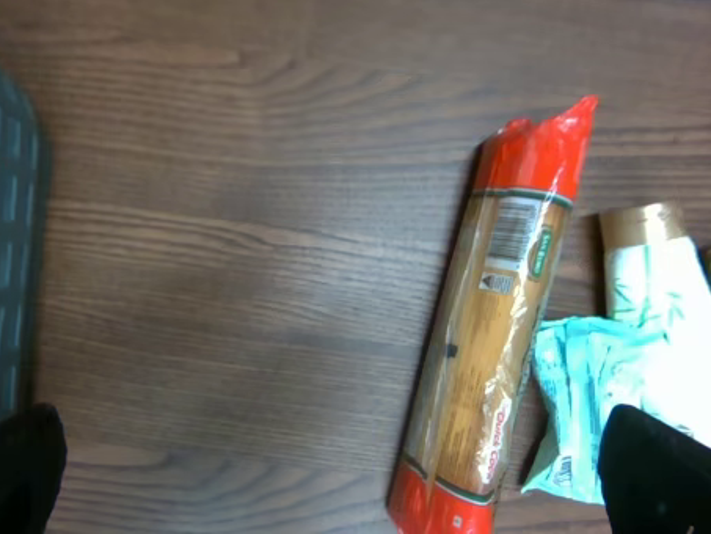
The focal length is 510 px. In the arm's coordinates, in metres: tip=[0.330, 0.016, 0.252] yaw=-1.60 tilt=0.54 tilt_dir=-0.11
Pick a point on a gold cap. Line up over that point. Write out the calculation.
Gold cap: at (644, 225)
Spot straight below the gripper: (302, 332)
Offset right in the image ≈ 0.221 m
Offset up in the image ≈ 0.073 m
Image right, in the arm's axes = (cos(yaw), sin(yaw)) = (cos(-1.60), sin(-1.60)) = (-0.029, -1.000)
Image up, in the arm's axes = (-sin(yaw), cos(yaw)) = (1.000, -0.029)
Move = offset right × image right + offset up × image up = 0.221 × (-0.029, -1.000) + 0.073 × (1.000, -0.029) = (0.067, -0.223) m
Target = tip + move = (0.330, 0.016) + (0.067, -0.223) = (0.397, -0.207) m
Length of the move = √(0.067² + (-0.223)²) = 0.233 m
Lined up before moving (within 0.02 m)? 0.233 ≥ 0.02, so no
